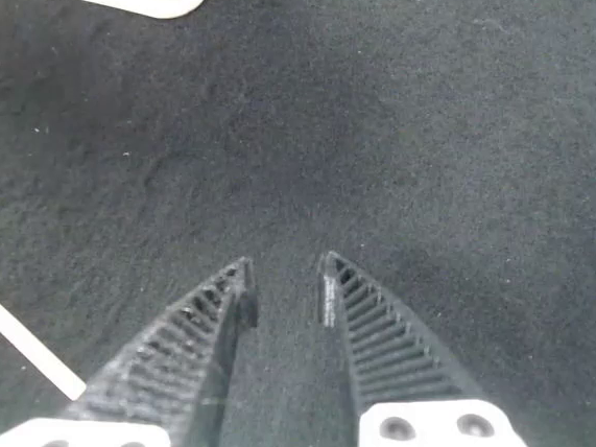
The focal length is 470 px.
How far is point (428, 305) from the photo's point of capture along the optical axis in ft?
0.56

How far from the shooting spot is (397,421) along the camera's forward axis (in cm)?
7.9

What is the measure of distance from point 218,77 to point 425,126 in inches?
3.33

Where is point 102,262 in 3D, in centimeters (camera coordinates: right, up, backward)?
(-7.2, -1.4, -17.5)

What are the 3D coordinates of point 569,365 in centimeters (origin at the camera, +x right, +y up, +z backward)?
(9.4, -4.9, -16.7)

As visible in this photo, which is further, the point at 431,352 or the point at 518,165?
the point at 518,165

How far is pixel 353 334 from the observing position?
10.2cm

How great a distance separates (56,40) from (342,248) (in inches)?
5.68

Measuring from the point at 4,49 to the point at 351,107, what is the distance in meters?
0.14

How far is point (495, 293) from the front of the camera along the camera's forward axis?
172 millimetres

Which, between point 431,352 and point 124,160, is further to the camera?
point 124,160

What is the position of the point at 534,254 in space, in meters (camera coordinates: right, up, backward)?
(0.086, -0.011, -0.175)

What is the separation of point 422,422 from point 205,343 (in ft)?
0.15

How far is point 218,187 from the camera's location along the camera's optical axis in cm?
18.1

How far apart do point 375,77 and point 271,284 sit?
0.09 metres

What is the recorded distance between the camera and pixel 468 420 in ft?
0.26

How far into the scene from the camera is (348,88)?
18.9 cm

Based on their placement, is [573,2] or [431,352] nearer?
[431,352]

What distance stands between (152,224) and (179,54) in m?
0.07

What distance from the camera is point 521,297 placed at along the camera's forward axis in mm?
172

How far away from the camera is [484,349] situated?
16.9 centimetres
